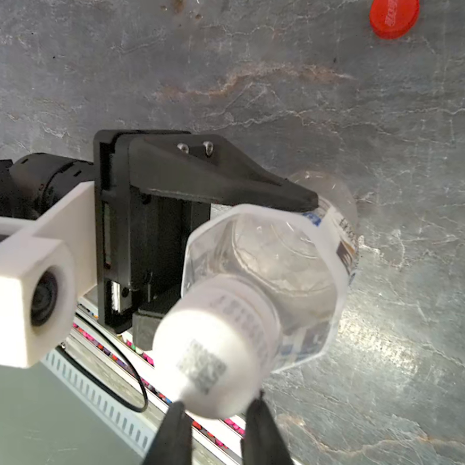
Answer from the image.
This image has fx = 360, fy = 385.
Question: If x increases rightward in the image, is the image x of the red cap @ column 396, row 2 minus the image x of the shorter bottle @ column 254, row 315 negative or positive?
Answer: positive

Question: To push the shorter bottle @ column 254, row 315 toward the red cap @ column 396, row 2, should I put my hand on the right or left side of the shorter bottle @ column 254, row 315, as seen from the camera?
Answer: left

